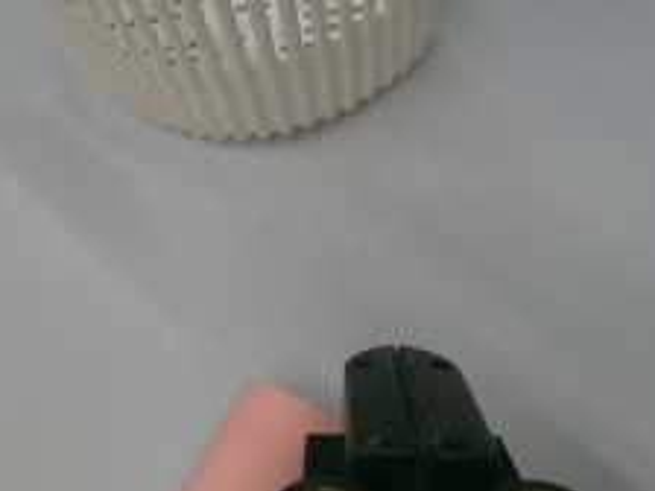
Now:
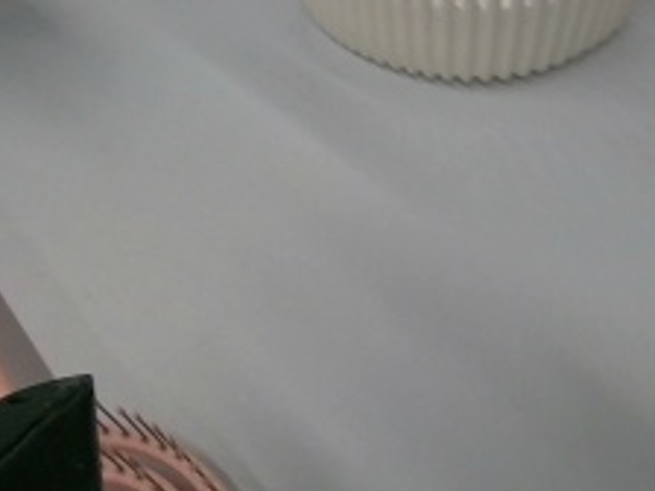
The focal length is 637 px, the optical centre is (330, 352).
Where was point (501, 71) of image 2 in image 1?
[297, 121]
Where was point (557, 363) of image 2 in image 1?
out of view
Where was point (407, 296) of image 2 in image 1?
[180, 442]
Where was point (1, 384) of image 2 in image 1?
out of view
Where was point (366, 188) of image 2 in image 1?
[143, 293]
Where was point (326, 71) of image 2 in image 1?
[108, 131]
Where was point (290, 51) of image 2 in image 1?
[71, 105]
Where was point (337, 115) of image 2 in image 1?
[117, 192]
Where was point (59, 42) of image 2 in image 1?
out of view
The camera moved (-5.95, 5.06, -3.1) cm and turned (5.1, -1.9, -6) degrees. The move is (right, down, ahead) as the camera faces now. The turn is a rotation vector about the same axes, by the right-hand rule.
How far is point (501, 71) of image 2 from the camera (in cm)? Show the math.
Match in image 1: (297, 121)
Lens distortion: small
Corrected for the turn = (297, 121) rotated by (-5.1, 1.9, 6) degrees = (339, 182)
Disparity in x = 339 - 501 = -162 px
Pixels from centre = 339 - 330 = 9 px
Depth = (focal length * move right - pixels from centre * move ahead) / disparity = (637 * (-5.95) - 9 * (-3.1)) / (-162) = (-3790.15 - (-27.9)) / (-162) = -3762.25 / (-162) = 23.2 cm
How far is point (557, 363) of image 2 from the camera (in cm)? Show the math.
Match in image 1: out of view, so can't triangulate
Estimated depth: about 17.5 cm
